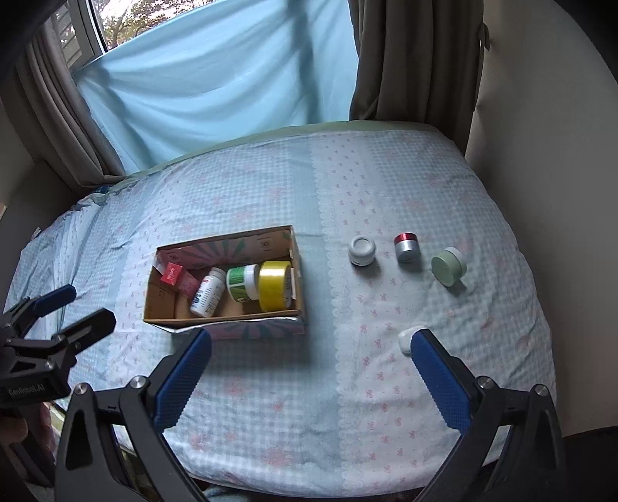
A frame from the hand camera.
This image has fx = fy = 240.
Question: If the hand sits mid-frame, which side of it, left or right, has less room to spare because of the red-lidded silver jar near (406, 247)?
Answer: right

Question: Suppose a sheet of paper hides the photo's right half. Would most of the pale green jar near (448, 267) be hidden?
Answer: yes

